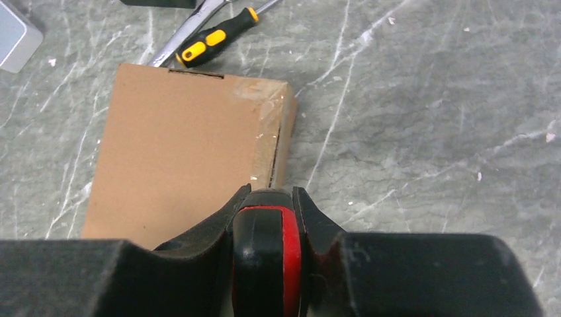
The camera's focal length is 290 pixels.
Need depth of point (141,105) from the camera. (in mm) 283 millimetres
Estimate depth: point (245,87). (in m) 0.265 metres
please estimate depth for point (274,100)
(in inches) 10.2 inches
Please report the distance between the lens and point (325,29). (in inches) 12.7 inches
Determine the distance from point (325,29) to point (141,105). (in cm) 21.4 centimetres
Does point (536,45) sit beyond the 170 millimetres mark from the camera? Yes
